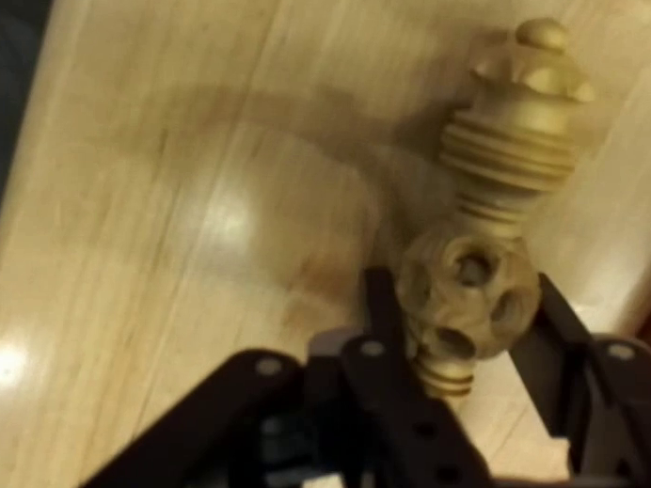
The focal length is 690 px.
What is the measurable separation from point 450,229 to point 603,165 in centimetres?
3.7

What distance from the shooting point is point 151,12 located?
0.482 ft

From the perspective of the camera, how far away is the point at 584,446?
0.127 metres

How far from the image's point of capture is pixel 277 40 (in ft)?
0.479

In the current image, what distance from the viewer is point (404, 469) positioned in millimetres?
87

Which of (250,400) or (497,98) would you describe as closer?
(250,400)

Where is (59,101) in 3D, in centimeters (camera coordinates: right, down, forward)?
(-6.1, -3.3, 15.8)

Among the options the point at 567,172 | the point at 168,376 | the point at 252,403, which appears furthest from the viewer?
the point at 168,376

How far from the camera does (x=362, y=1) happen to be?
141mm

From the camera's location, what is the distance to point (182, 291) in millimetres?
167

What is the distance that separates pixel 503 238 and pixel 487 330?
0.063 ft

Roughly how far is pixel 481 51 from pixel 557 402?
0.074 meters

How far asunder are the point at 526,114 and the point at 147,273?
9.4 cm

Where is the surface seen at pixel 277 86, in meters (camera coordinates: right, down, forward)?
(-0.010, -0.034, 0.150)

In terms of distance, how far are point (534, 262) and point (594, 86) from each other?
0.040m

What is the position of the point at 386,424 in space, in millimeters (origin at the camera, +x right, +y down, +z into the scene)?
(8, 25, 96)

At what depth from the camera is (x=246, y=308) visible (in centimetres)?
16.7

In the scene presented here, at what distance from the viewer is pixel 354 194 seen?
0.158 m

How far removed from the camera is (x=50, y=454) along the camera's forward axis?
18.7 centimetres

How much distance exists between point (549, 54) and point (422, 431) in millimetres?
78

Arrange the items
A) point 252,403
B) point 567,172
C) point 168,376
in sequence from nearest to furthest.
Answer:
point 252,403
point 567,172
point 168,376

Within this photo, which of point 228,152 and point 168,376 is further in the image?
point 168,376

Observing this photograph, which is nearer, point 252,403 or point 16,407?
point 252,403
